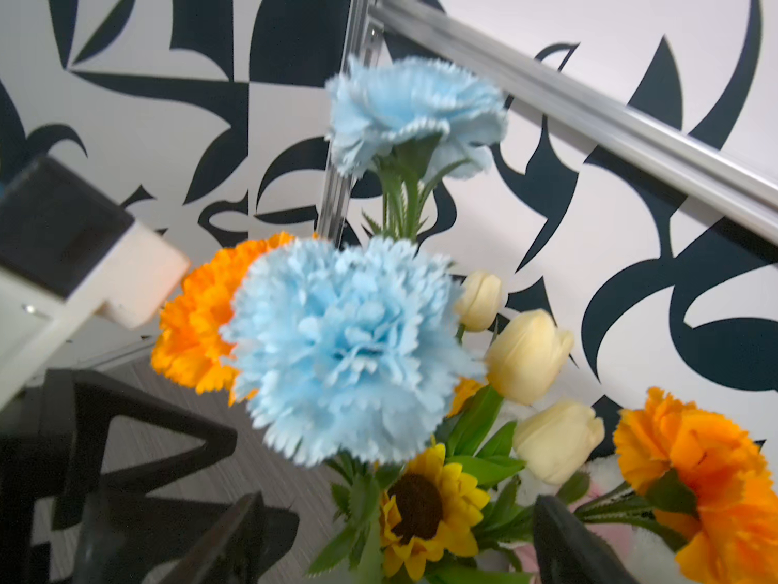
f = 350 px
Work out how far left or right the sunflower @ (435, 500) is from the claw. In cm, please. From here, 1cm to the right.
Please find the distance between the orange marigold @ (735, 557) and the gripper's fingertips. In cm, please. The gap is 12cm.
If the gripper moves 3cm in the direction it points, is it still short of the sunflower @ (435, 500), or not? (Y/N) Y
